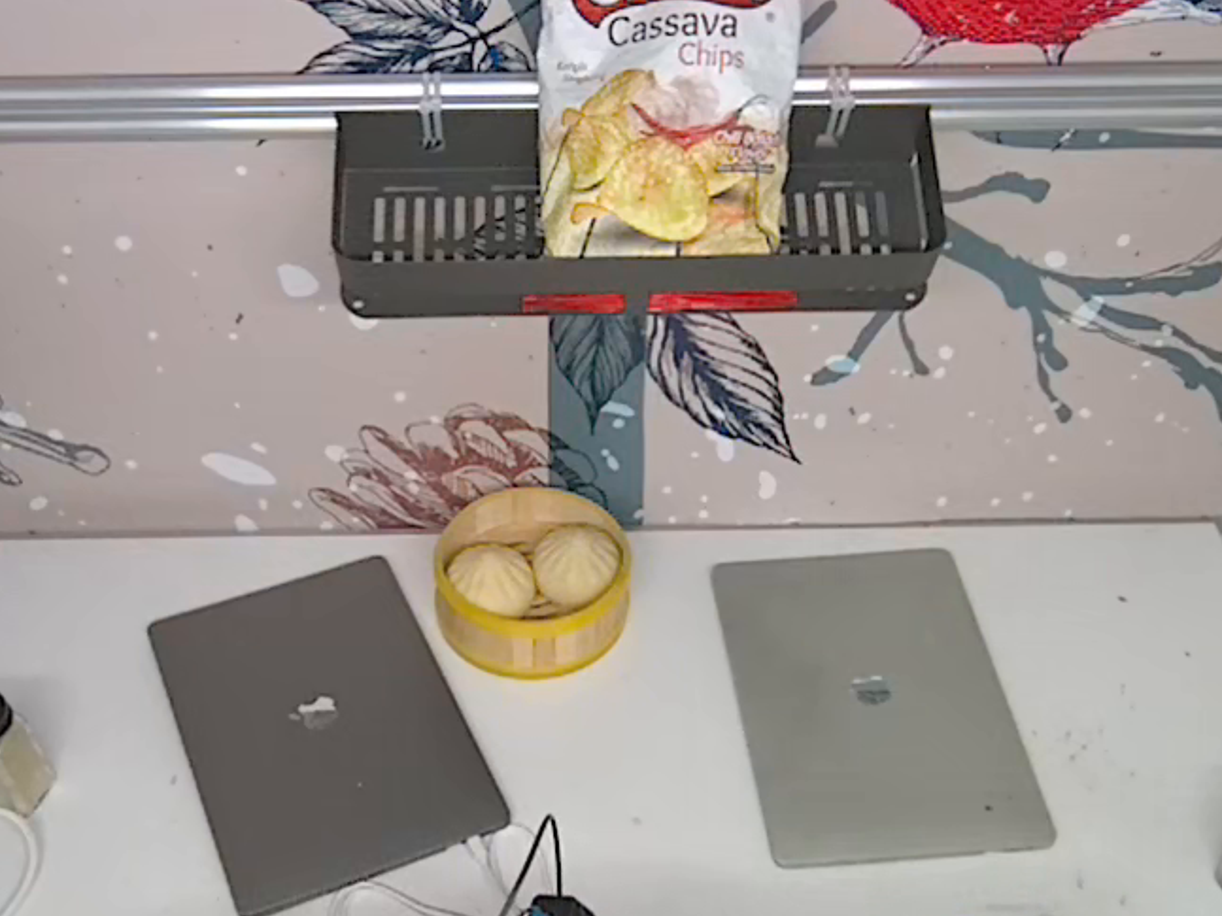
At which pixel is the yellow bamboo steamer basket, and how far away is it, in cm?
(533, 582), 113.1 cm
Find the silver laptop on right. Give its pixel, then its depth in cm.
(875, 712), 109.1 cm
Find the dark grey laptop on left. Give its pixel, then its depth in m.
(327, 748), 1.080 m
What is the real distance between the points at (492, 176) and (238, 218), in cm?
20.7
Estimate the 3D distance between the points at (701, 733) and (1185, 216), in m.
0.552
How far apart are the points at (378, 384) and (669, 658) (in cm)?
33.8
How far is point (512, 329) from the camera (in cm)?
113.0
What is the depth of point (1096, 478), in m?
1.249
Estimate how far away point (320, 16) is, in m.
0.940
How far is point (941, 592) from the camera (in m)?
1.186
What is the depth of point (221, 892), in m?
0.995
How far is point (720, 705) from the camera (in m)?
1.109
